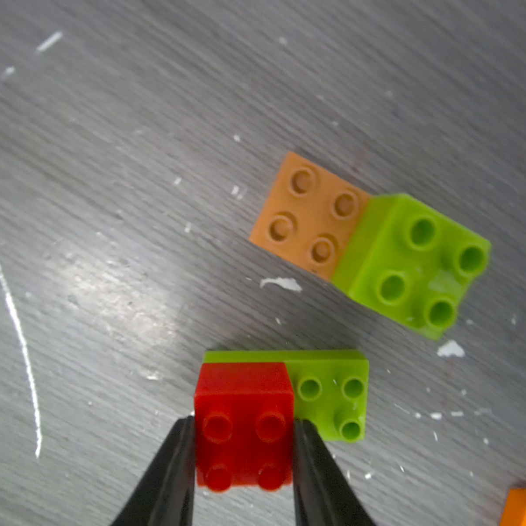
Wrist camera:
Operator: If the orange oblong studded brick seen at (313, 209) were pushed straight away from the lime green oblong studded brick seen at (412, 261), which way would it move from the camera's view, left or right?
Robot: left
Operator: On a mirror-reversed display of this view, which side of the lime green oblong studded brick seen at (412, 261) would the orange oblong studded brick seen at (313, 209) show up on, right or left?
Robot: right
